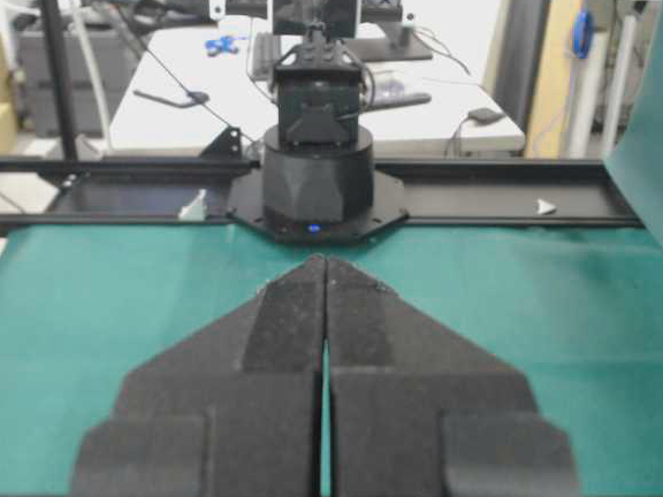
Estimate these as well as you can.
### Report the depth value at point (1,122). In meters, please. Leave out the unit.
3.202

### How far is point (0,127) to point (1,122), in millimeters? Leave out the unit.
26

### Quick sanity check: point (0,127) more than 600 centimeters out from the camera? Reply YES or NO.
NO

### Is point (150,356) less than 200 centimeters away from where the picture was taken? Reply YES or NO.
YES

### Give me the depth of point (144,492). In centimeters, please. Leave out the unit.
7.7

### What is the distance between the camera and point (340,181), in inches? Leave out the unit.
30.8

